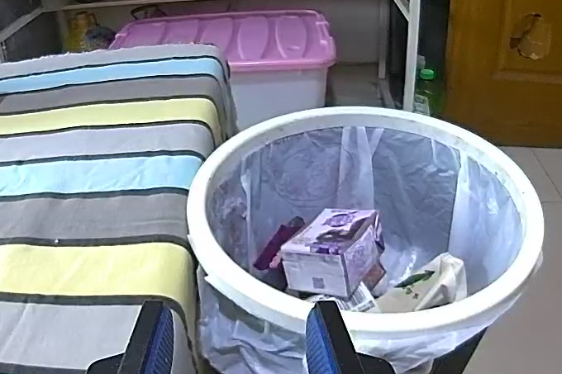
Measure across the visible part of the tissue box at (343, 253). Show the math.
Physical size ≈ 7.5 cm
Opposite edges: (280, 252), (378, 254)
Size in pixels = √((378 − 280)² + (254 − 252)²) = 98 px
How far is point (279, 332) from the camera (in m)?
0.272
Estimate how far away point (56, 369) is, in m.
0.242
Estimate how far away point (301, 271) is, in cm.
36.9
